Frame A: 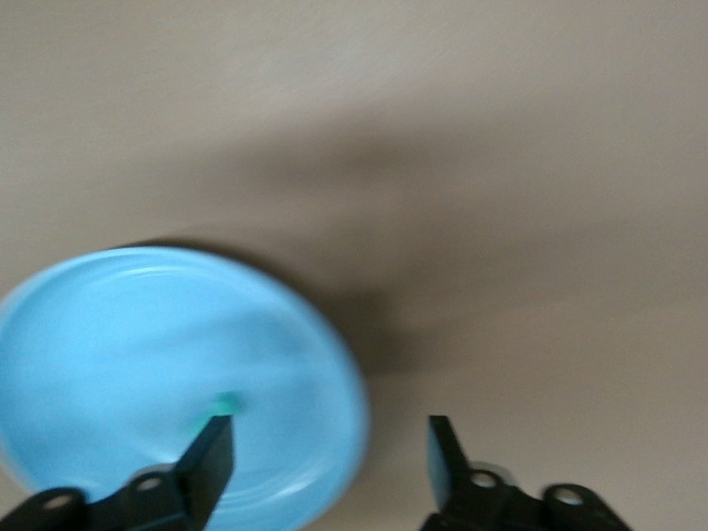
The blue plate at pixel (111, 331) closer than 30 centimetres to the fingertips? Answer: Yes
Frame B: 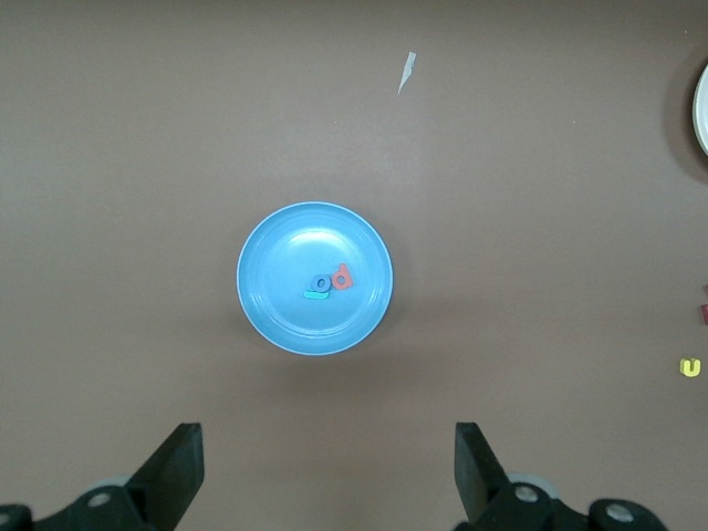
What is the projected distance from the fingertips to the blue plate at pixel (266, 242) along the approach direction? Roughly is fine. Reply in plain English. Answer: About 40 centimetres, forward only.
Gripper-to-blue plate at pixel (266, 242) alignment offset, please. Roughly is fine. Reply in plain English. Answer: Translate 11 centimetres left and 6 centimetres up.
